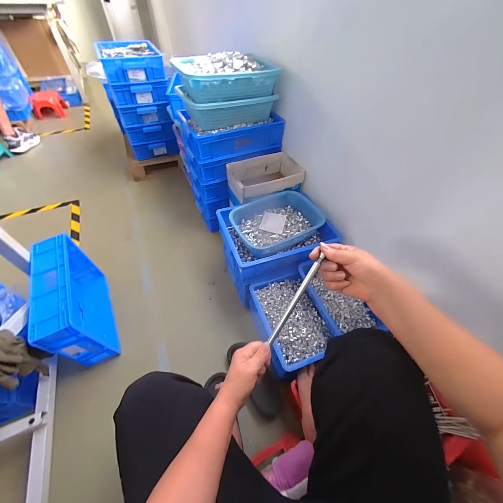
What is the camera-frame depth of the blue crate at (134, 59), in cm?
126.1
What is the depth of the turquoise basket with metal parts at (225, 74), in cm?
91.0
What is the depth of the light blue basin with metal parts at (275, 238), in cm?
91.2
